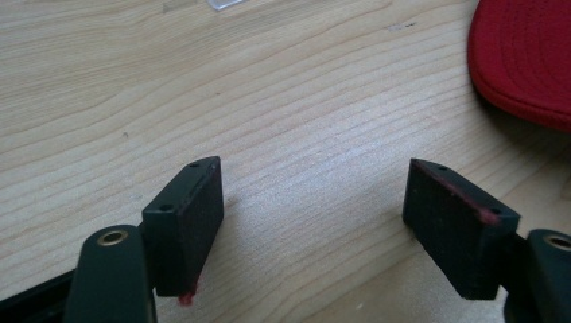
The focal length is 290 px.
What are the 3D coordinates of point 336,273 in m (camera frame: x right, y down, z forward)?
(0.016, 0.037, 0.096)

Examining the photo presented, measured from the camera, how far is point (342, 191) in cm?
11.1

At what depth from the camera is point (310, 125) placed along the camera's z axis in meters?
0.125

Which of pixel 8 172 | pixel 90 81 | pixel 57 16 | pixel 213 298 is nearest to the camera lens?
pixel 213 298

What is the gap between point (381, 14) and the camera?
0.164 m

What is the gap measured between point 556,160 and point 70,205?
0.192 metres

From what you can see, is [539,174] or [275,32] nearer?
[539,174]

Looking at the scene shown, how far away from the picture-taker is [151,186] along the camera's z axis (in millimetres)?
111

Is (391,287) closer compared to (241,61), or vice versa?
(391,287)

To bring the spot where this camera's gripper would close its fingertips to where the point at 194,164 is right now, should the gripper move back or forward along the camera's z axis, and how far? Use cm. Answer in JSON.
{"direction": "back", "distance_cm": 2.7}

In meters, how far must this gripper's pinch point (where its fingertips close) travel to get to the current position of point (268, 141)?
0.024

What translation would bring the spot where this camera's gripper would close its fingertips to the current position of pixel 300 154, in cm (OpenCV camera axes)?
(-0.3, -0.9, 0.6)

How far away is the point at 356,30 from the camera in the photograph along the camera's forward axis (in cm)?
15.7

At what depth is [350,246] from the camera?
0.100 m

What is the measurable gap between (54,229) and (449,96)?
171mm

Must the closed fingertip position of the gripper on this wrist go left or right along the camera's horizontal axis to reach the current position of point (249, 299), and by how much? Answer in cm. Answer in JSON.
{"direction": "left", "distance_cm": 2.1}

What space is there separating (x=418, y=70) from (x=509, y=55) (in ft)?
0.142

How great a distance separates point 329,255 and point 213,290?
40 millimetres

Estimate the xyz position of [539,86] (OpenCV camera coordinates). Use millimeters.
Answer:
(110, -33, 125)

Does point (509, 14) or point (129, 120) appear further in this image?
point (509, 14)

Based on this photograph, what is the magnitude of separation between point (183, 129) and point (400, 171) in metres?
0.091

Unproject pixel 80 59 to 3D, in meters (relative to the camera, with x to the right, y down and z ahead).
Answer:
(-0.104, -0.052, 0.145)

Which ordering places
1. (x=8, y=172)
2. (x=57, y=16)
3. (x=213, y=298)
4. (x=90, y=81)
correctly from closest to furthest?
(x=213, y=298)
(x=8, y=172)
(x=90, y=81)
(x=57, y=16)

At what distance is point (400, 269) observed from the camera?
97mm

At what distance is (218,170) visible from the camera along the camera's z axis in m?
0.087

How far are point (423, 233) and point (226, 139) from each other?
0.081m

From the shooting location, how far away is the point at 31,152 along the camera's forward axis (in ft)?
0.388
